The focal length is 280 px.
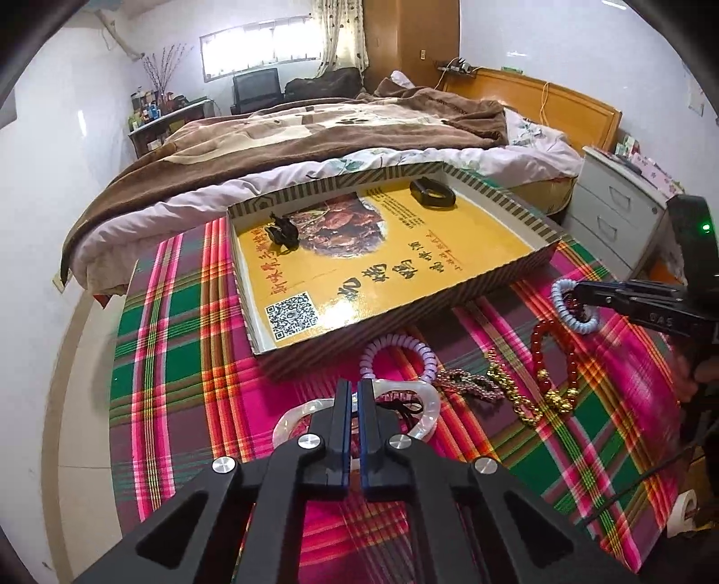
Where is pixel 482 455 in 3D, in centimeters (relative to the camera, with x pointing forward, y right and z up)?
(14.5, 8.0, -8.9)

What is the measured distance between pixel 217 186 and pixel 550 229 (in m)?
0.65

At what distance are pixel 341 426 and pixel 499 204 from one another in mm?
344

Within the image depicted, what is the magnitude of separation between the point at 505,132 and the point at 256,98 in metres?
2.16

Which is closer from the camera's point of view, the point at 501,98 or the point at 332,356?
the point at 332,356

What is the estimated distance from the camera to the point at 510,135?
905 millimetres

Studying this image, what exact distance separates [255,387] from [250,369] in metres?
0.02

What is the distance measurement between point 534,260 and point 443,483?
0.26 m

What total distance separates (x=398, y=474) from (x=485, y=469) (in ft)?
0.09

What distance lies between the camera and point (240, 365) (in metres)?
0.19

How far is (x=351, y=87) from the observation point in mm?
1834

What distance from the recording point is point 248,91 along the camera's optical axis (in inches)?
69.03

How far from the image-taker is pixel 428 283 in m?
0.24

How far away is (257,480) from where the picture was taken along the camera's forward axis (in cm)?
6.7

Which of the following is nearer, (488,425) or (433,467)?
(433,467)

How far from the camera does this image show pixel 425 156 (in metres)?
0.62

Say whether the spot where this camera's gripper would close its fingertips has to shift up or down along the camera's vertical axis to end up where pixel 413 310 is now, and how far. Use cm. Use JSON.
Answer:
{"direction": "up", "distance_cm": 3.8}

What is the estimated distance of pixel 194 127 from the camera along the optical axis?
1.16m

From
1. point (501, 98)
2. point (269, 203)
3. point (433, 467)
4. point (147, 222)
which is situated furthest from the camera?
point (501, 98)

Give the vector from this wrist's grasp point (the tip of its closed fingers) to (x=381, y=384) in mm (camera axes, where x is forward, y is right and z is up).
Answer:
(12, 13, -2)

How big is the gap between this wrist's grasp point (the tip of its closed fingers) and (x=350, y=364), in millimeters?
63

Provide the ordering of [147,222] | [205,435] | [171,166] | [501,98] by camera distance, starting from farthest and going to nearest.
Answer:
[501,98] > [171,166] > [147,222] > [205,435]

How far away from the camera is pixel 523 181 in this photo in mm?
734

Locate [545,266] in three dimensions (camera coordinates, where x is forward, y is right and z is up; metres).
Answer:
(0.260, 0.217, 0.055)

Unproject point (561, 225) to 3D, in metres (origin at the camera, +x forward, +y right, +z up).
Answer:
(0.884, 0.864, 0.377)

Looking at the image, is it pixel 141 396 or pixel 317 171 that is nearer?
pixel 141 396

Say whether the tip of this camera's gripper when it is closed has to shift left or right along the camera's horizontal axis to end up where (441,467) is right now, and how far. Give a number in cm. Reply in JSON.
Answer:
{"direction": "right", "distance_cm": 2.5}
